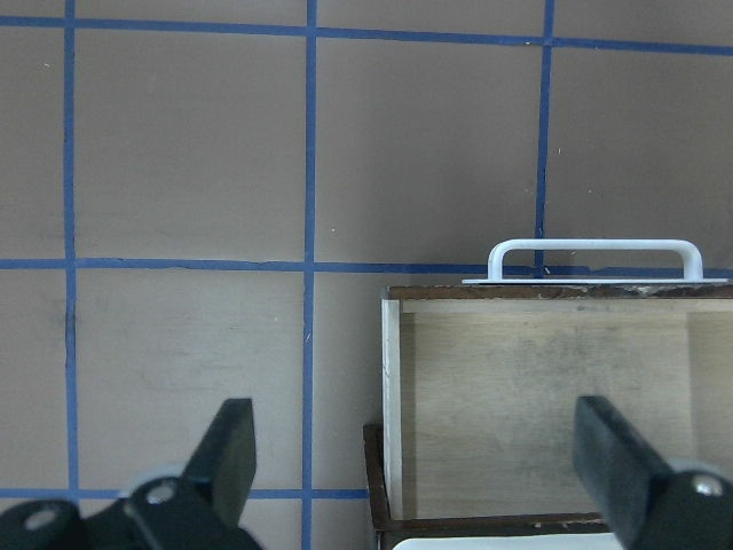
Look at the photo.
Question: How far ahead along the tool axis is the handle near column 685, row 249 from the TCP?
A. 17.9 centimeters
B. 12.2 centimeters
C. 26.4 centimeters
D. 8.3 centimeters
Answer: C

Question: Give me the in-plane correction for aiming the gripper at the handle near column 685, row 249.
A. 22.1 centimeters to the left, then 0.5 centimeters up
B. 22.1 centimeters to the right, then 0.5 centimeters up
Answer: B

